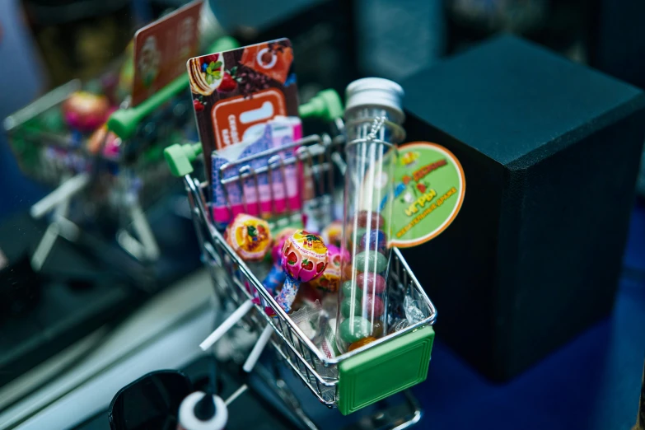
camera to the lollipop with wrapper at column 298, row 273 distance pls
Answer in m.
It's 0.450 metres away.
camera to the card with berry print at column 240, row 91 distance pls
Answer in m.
It's 0.479 metres away.
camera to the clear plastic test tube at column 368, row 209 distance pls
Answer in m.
It's 0.491 metres away.
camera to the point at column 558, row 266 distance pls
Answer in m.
It's 0.500 metres away.
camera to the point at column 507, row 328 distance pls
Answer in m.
It's 0.500 metres away.
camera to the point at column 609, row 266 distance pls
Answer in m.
It's 0.536 metres away.
